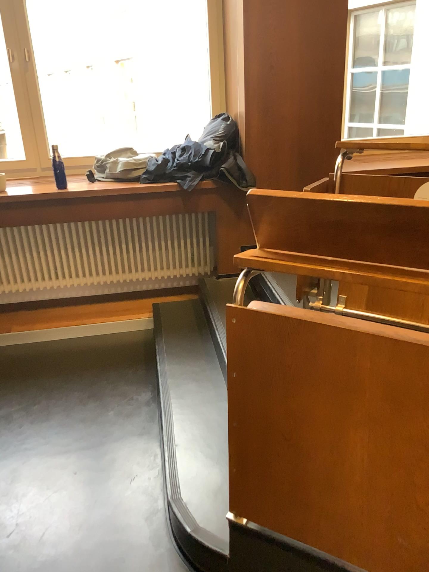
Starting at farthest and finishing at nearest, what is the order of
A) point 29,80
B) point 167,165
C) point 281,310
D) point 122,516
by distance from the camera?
point 29,80 → point 167,165 → point 122,516 → point 281,310

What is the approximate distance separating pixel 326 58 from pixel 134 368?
2.11 meters

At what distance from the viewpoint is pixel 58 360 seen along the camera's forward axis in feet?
9.49

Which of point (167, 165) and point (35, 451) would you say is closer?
point (35, 451)

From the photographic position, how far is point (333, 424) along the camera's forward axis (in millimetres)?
1092

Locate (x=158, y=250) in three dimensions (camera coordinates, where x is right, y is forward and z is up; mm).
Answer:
(-395, 3430, 212)

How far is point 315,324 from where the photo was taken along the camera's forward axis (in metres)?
1.04

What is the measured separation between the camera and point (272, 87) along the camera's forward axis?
276 centimetres

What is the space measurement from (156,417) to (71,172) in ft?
6.19

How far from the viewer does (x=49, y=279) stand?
334 cm

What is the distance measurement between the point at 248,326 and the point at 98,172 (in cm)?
225

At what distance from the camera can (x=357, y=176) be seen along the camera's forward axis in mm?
2498

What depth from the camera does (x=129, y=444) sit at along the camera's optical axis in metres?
2.15

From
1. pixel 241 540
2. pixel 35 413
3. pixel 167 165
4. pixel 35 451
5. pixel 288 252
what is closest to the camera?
pixel 288 252

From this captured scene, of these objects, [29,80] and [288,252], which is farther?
[29,80]

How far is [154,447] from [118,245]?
1630mm

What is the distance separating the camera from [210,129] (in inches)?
121

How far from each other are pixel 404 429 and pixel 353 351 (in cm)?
20

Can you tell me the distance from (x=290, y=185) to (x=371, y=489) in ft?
6.91

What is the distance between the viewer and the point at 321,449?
1.12 m

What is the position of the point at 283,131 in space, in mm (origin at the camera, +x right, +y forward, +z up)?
(421, 2861, 887)

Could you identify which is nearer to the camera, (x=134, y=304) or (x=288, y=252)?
(x=288, y=252)

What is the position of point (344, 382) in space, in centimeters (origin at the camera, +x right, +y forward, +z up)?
(29, 105, -23)
